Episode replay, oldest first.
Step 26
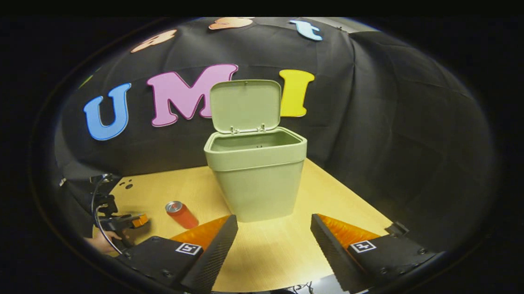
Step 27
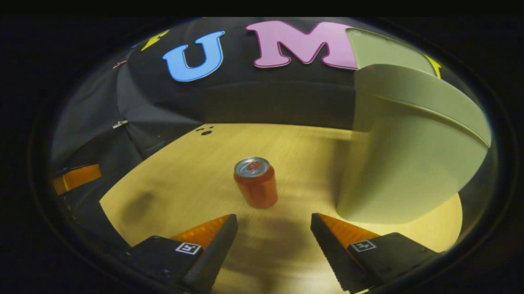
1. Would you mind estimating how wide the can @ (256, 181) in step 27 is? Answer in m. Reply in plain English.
Somewhere near 0.063 m.
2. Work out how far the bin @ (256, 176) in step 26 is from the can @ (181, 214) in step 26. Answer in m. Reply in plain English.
I get 0.247 m.
